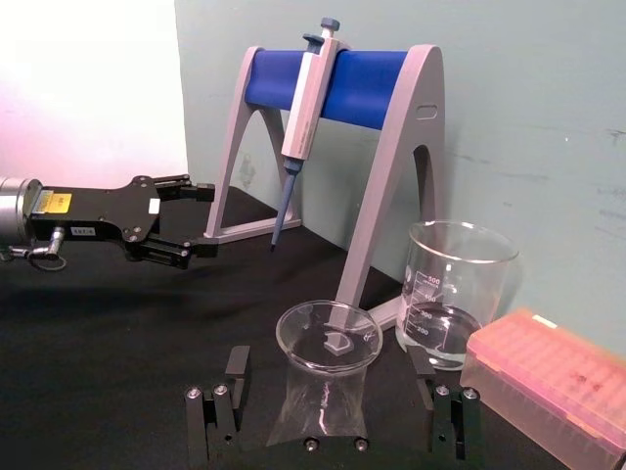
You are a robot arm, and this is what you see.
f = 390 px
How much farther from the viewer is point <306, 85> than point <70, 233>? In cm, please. Around 6.0cm.
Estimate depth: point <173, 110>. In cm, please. Around 101.3cm.
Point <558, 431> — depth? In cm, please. Around 27.5cm.
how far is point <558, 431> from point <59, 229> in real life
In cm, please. Around 41.2cm.
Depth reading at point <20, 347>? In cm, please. Around 35.2cm.
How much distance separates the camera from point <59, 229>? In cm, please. Around 31.2cm.
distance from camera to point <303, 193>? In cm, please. Around 65.3cm.
